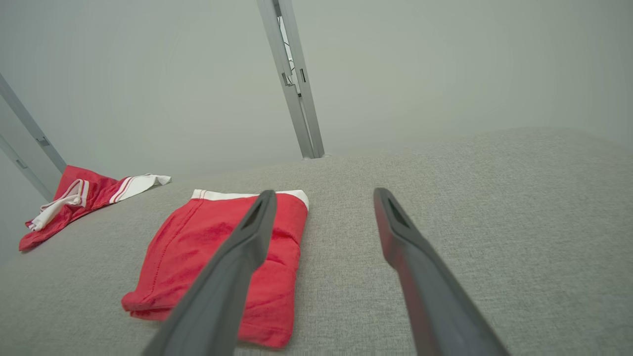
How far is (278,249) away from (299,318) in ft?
0.202

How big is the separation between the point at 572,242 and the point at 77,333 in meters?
0.482

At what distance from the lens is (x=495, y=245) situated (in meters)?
0.218

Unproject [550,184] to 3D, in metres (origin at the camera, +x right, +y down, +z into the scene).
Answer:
(0.265, 0.009, 0.269)

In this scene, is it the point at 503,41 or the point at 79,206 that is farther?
the point at 503,41

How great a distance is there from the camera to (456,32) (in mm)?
574

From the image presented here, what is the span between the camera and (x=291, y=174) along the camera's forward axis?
16.62 inches

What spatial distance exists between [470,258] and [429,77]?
1.820ft

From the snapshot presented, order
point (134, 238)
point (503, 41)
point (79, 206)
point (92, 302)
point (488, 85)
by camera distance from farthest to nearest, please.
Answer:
1. point (488, 85)
2. point (503, 41)
3. point (79, 206)
4. point (134, 238)
5. point (92, 302)

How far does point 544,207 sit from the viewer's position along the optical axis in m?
0.242

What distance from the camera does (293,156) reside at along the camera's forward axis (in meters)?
0.799

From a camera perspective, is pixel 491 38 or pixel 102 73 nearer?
pixel 491 38

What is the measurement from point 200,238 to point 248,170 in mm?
249

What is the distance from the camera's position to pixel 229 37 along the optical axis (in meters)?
0.643

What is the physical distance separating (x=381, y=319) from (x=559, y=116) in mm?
795

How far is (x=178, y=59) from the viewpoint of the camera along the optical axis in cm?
68.6

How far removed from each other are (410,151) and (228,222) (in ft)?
1.013

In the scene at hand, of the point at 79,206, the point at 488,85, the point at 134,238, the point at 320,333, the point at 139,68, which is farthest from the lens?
the point at 139,68

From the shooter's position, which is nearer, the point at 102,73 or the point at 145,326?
the point at 145,326

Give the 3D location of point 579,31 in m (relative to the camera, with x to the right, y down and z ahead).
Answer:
(0.615, -0.339, 0.535)

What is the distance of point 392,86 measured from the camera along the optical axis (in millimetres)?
655

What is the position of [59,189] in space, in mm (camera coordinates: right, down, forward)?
(-595, 29, 539)

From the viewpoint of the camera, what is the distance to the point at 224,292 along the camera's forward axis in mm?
63
